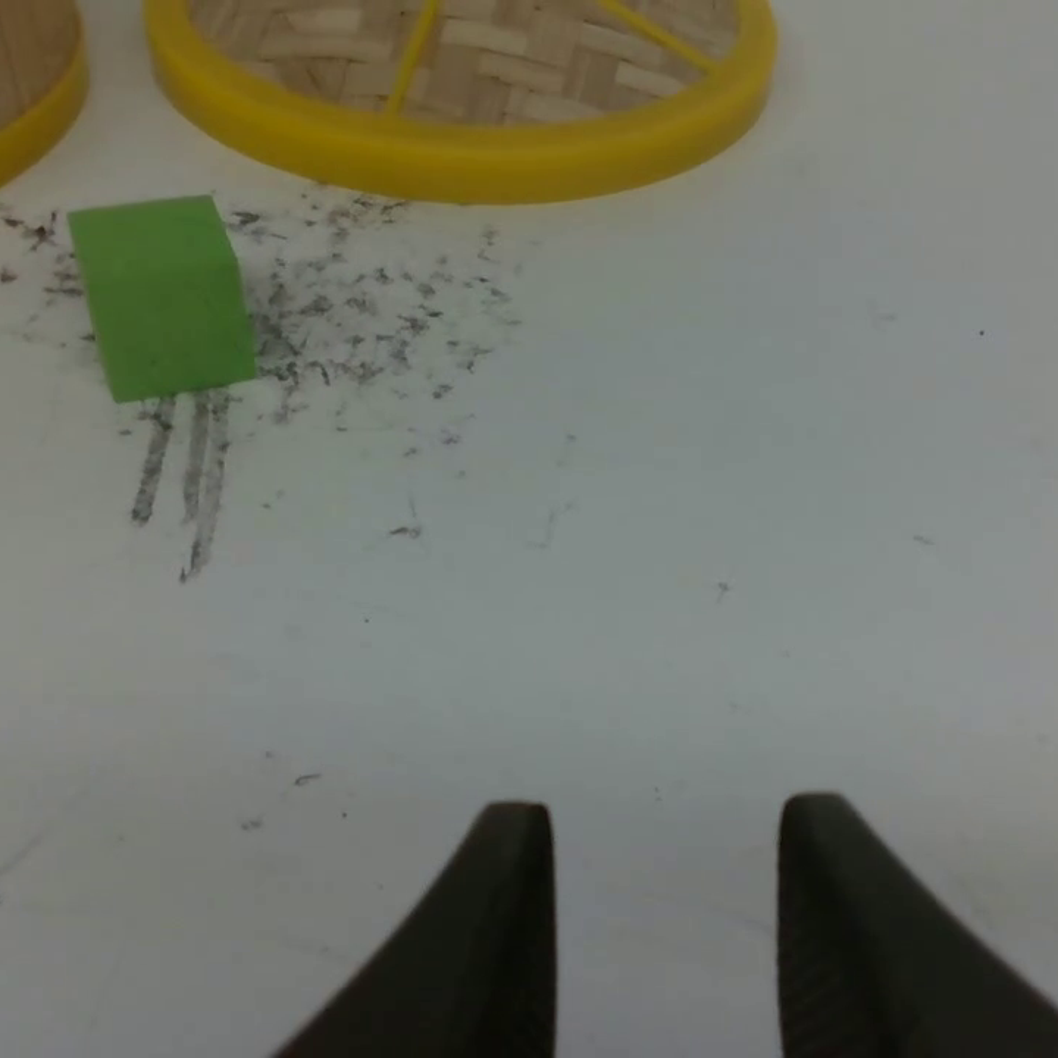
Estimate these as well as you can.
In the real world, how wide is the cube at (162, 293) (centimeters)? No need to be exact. 4 cm, roughly.
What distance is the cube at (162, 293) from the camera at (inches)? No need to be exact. Its depth is about 12 in.
